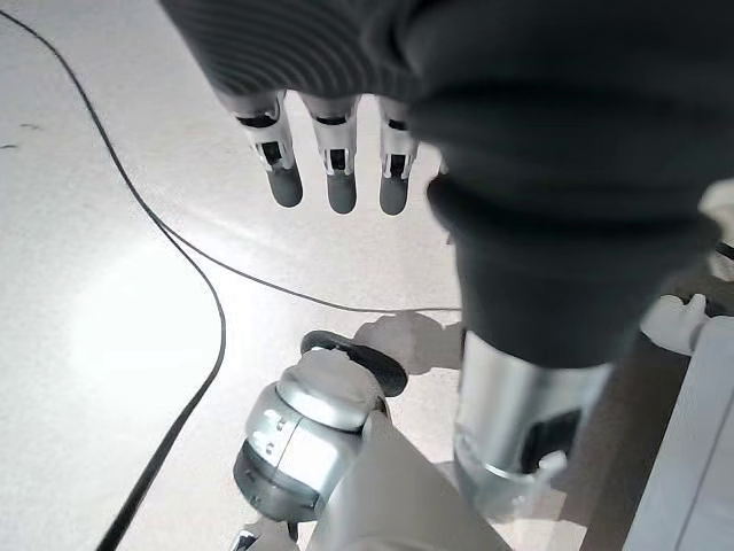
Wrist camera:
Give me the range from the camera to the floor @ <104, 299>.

approximately 0.575 m

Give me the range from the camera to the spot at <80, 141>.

approximately 0.585 m

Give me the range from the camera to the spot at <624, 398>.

approximately 0.664 m

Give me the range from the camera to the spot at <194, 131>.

approximately 0.611 m

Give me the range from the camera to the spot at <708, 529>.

approximately 0.455 m

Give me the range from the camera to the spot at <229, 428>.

approximately 0.587 m

